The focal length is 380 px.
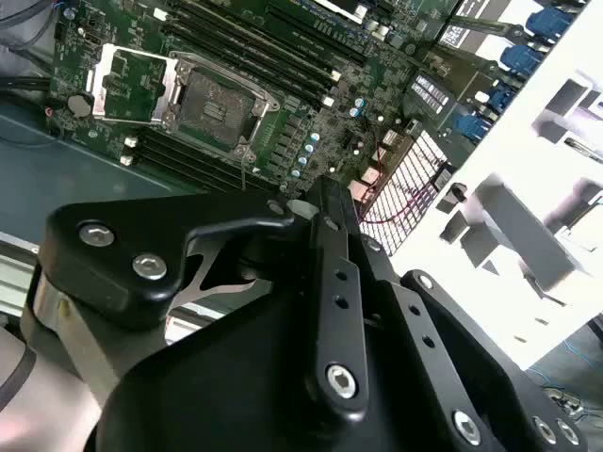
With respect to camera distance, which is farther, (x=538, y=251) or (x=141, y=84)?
(x=141, y=84)

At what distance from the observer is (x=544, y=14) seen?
193 mm

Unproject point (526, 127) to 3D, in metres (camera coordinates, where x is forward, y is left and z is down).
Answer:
(0.188, -0.115, -0.049)

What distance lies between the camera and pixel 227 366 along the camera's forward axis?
0.064 meters

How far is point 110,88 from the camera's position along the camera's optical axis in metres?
0.333

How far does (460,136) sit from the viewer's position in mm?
228

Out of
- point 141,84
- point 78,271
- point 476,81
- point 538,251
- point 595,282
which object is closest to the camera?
point 78,271

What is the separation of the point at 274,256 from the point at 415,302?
41mm

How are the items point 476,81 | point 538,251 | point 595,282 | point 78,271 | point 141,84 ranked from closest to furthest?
point 78,271 < point 476,81 < point 595,282 < point 538,251 < point 141,84

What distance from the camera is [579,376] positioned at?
177.4 cm

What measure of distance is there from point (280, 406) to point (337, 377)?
0.011m

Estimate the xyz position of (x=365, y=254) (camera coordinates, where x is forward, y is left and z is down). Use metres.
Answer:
(0.115, -0.020, 0.009)

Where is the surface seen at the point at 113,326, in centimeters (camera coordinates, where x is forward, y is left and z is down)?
(7.0, 3.5, 1.9)

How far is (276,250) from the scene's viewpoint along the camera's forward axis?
109 millimetres

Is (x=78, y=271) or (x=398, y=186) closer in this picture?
(x=78, y=271)

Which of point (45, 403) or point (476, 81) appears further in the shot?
point (45, 403)

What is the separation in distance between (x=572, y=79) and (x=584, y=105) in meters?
0.040

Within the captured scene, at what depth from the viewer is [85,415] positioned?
1.294 feet

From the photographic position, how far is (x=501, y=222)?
1.191 ft

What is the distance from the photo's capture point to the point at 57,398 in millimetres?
387

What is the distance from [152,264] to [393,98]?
0.990ft

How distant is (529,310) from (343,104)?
1.215ft

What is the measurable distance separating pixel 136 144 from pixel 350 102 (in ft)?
0.657
